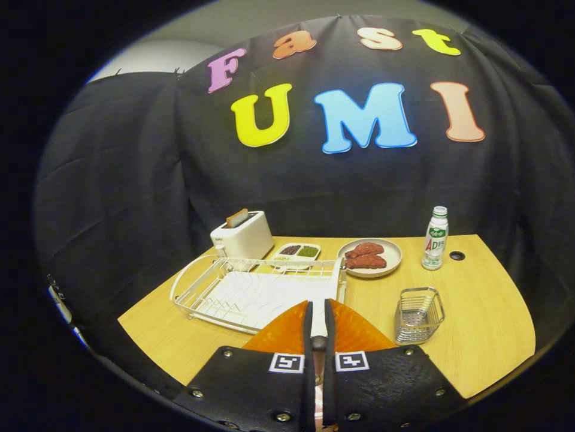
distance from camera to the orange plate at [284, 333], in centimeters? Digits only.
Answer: 8.9
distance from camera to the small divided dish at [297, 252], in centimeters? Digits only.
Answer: 68.3
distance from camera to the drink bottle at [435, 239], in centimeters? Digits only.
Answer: 38.5
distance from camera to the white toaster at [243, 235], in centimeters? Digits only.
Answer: 62.2
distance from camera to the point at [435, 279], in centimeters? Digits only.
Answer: 37.6
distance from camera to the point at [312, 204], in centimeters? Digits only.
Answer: 78.4
